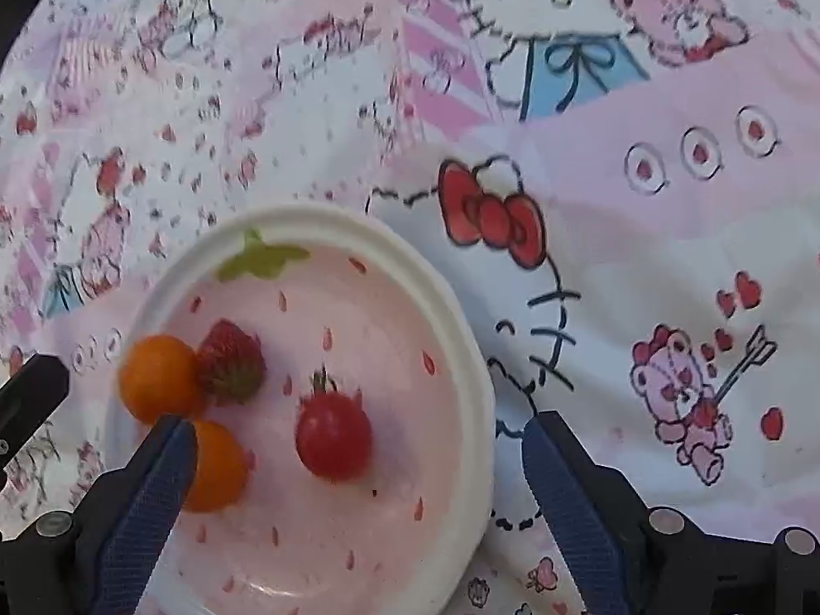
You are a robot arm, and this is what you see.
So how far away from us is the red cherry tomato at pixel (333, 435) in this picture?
~17.7 centimeters

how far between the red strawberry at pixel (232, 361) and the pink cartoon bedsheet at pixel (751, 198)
~20.5 centimeters

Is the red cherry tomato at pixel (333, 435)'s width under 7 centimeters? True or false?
true

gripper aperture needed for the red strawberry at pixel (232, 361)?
~3.0 centimeters

